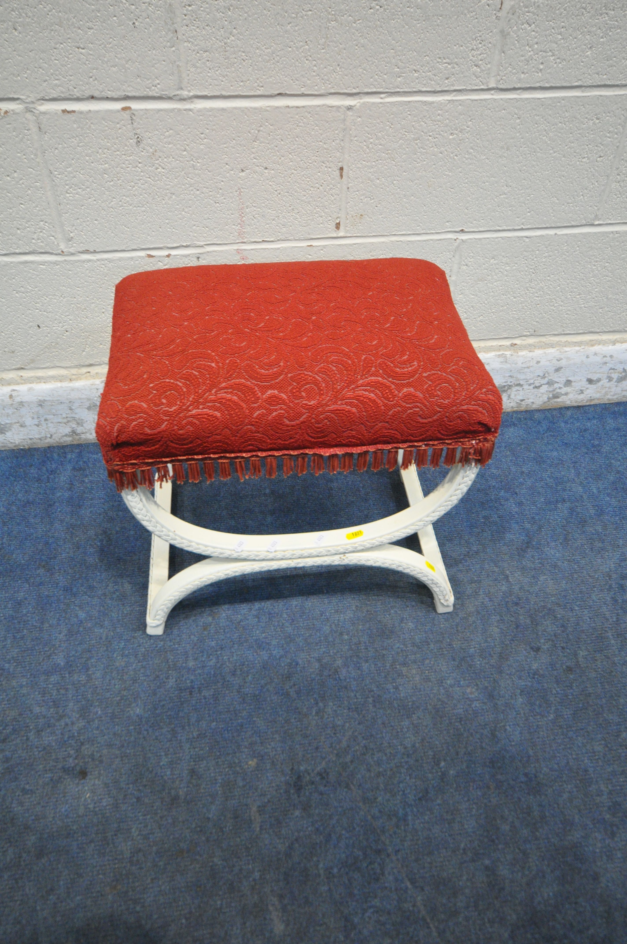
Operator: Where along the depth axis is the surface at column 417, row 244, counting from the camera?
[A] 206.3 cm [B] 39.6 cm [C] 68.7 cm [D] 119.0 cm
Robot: [D] 119.0 cm
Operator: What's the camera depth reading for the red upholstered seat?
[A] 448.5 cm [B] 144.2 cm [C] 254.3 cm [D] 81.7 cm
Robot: [D] 81.7 cm
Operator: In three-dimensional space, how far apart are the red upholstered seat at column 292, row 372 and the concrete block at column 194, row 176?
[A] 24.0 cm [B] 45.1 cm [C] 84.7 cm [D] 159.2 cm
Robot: [B] 45.1 cm
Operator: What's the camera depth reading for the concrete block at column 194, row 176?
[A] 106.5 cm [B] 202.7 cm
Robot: [A] 106.5 cm
